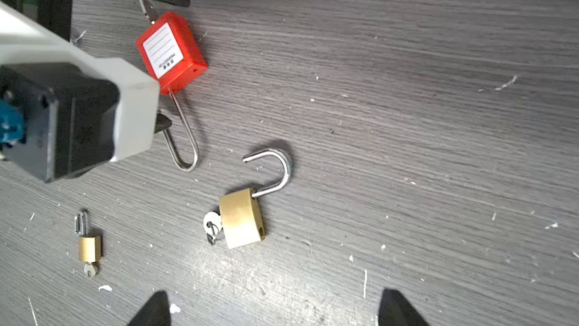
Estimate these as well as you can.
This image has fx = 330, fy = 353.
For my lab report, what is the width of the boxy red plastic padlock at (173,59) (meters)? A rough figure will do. 0.04 meters.
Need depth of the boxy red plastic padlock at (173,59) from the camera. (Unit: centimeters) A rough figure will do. 24 centimeters.
